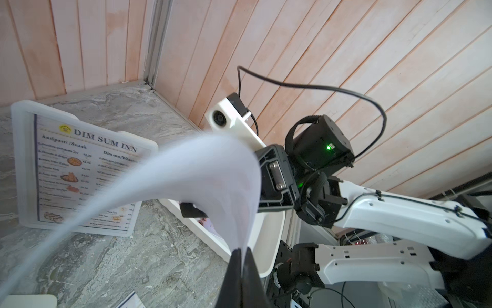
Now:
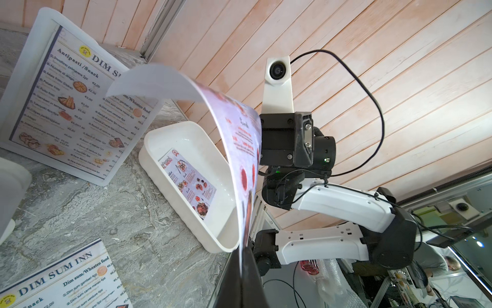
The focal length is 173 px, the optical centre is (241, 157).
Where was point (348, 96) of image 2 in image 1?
[381, 59]
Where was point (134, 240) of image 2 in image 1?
[166, 283]
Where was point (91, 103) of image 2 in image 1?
[89, 172]
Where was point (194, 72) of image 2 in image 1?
[196, 83]
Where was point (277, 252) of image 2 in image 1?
[318, 272]
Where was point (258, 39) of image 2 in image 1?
[254, 26]
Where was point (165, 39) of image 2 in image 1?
[162, 59]
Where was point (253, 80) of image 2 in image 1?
[259, 73]
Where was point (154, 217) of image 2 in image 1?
[182, 252]
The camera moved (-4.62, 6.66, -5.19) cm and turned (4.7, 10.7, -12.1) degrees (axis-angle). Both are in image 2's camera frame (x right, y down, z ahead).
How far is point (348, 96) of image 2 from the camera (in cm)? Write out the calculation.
In image 1: (381, 59)
Lens distortion: small, but non-square pixels can throw off triangulation
Depth ≈ 58.0 cm
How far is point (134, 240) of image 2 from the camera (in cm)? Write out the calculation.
In image 1: (166, 283)
Lens distortion: small, but non-square pixels can throw off triangulation
Depth ≈ 34.3 cm
